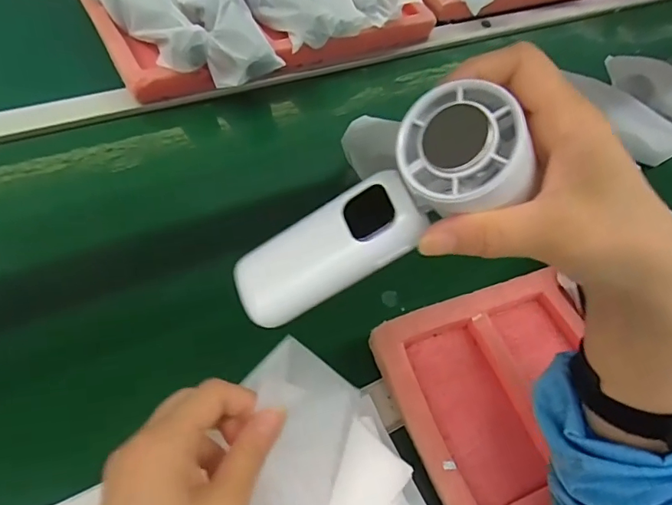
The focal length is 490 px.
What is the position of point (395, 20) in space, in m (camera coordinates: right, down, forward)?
(0.082, -0.314, 0.659)

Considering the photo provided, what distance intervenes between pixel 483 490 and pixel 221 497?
0.667 ft

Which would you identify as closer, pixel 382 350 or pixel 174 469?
pixel 174 469

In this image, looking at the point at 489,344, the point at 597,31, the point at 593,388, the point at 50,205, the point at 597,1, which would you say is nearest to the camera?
the point at 593,388

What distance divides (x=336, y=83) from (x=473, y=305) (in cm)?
43.0

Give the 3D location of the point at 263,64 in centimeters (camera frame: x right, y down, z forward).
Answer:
(-8.1, -21.3, 56.7)

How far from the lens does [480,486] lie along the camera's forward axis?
348mm

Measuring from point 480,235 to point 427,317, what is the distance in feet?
0.727

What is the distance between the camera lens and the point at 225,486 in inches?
9.35

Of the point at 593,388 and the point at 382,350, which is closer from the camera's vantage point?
the point at 593,388

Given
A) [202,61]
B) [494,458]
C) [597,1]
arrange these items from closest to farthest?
1. [494,458]
2. [202,61]
3. [597,1]

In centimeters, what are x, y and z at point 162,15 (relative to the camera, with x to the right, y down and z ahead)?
(-19.3, -26.6, 57.0)

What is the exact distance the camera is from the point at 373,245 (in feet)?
0.736

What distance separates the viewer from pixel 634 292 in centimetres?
20.5

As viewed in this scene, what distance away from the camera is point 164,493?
22.3cm

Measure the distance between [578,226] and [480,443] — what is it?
0.782ft

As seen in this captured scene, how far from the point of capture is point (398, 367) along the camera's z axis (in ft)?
1.270

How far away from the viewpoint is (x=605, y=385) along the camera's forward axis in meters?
0.262

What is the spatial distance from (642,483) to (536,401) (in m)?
0.072

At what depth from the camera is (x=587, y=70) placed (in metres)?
0.955

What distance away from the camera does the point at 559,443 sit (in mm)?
286

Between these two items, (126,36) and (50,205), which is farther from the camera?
(126,36)

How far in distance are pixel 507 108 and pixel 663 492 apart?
0.226m
